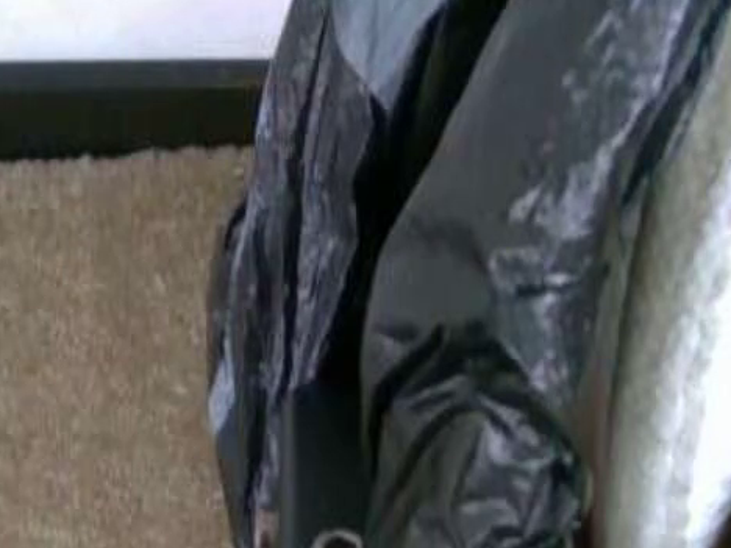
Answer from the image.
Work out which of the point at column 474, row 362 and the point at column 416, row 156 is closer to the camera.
the point at column 474, row 362
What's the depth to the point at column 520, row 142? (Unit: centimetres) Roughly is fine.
approx. 9 centimetres
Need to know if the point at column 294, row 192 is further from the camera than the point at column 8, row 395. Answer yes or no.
no
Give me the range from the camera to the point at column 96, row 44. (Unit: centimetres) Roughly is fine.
approx. 35 centimetres
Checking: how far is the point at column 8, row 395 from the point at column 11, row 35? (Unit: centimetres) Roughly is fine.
approx. 12 centimetres
